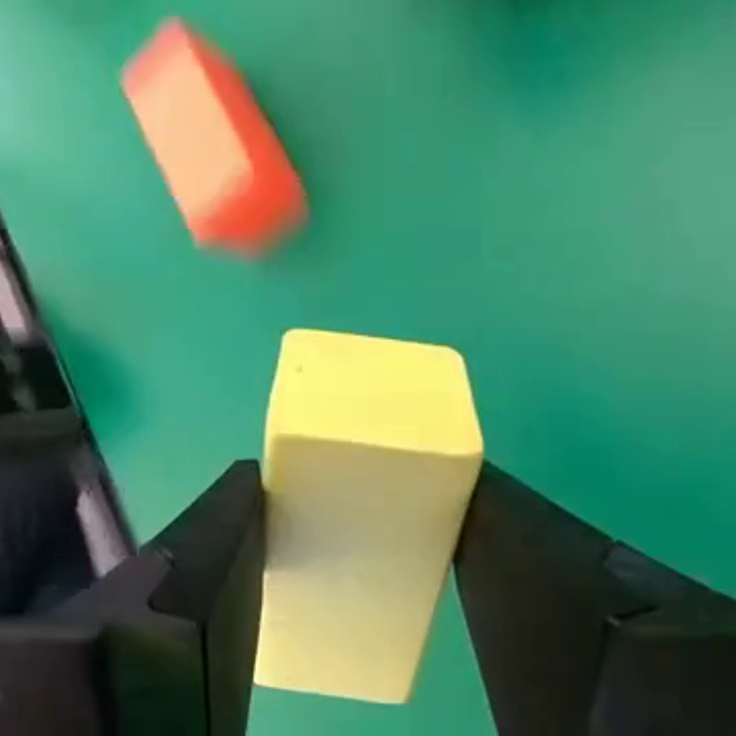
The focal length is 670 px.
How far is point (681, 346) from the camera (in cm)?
15.2
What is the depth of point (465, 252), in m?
0.181
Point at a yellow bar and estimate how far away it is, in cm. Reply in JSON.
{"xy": [362, 503], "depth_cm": 9.5}
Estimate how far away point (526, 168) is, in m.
0.172
